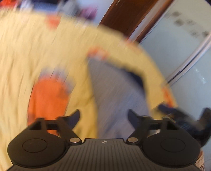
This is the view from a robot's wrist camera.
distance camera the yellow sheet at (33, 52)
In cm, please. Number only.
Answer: 21.9
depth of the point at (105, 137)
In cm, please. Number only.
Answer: 19.2
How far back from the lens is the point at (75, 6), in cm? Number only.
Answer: 120.7
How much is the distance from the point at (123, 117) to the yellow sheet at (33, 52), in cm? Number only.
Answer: 31.2
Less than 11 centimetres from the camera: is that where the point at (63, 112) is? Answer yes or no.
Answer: no
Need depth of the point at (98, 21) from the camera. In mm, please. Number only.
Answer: 1891
